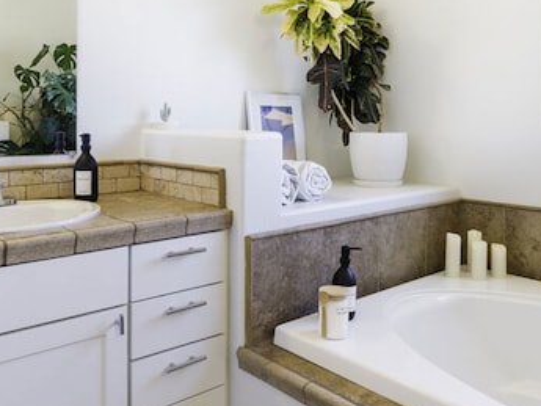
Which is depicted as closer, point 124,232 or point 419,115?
point 124,232

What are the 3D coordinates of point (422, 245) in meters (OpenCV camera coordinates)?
(0.61, 0.17, 2.27)

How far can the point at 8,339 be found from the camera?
49.0 inches

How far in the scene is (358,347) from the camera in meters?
1.56

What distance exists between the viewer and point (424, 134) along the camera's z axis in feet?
8.36

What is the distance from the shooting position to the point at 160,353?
1.55 meters

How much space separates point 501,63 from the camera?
2236 millimetres

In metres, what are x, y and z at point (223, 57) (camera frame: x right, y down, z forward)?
(-0.20, -0.63, 2.30)

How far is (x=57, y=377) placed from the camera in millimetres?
1341

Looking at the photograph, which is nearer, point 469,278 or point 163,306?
point 163,306

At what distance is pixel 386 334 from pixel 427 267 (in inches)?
28.3

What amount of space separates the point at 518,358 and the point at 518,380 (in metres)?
0.07

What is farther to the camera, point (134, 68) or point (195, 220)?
point (134, 68)

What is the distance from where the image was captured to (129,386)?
1.48 metres

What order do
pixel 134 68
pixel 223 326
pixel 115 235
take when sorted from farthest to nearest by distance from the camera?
1. pixel 134 68
2. pixel 223 326
3. pixel 115 235

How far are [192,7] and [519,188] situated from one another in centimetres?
151

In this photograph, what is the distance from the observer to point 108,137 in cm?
197

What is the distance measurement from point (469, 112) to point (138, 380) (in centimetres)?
173

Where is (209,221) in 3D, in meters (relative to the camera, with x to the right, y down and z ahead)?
(-0.18, 0.05, 1.60)

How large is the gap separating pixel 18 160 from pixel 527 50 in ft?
6.36

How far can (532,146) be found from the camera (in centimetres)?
219

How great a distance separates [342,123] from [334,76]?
0.28 meters

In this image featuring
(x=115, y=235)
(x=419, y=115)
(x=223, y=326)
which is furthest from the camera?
(x=419, y=115)
